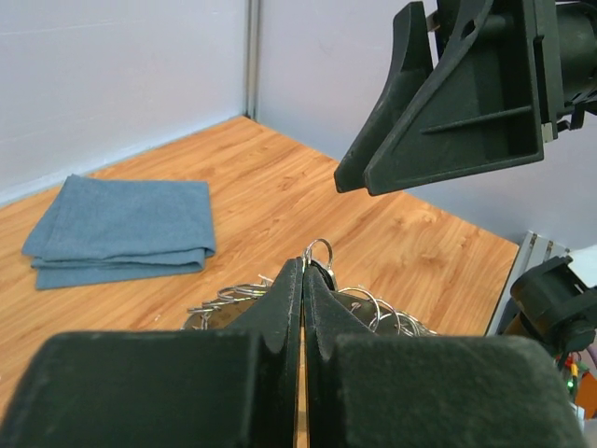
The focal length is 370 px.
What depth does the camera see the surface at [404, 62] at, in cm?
20.7 cm

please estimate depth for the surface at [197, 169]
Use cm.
73.1 cm

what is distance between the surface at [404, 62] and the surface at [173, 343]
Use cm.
21.4 cm

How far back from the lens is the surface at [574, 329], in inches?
15.0 in

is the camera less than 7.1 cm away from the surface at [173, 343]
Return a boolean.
true

